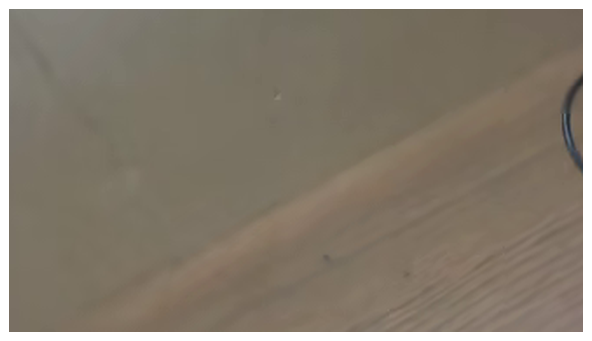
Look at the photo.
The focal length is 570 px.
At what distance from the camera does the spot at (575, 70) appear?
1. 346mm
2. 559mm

2.

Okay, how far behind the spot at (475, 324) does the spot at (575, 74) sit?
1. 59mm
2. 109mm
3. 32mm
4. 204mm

4.

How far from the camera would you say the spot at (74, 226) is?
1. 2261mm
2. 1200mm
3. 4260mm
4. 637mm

4.

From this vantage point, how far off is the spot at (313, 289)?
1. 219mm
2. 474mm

2.

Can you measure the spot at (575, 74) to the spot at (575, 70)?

6mm

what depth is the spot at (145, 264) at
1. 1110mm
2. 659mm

2.

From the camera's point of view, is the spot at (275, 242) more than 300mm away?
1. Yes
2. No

1.

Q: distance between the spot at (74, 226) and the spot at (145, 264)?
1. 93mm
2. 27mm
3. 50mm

1.

